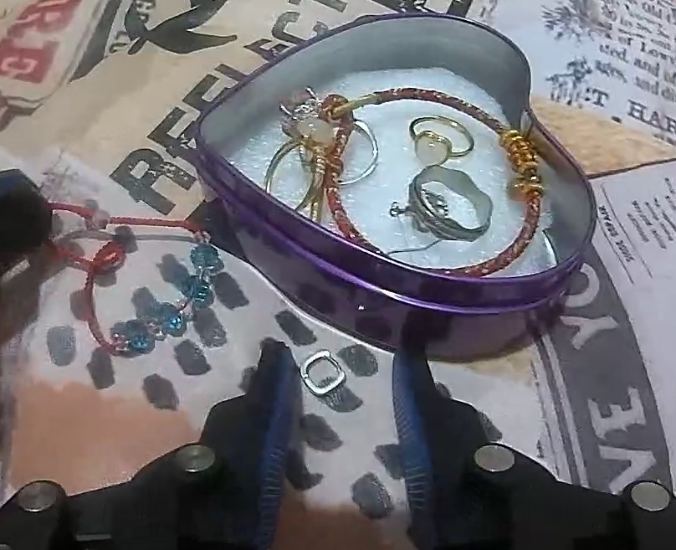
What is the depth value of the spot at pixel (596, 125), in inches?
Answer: Maybe 6.4 in.
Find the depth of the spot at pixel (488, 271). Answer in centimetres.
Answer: Its depth is about 11.4 cm.
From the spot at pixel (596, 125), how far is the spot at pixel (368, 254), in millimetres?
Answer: I get 116 mm.
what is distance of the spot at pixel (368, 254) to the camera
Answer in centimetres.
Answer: 10.5 cm.
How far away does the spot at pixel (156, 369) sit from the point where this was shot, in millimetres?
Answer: Estimated at 119 mm.
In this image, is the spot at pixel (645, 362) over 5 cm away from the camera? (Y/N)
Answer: Y
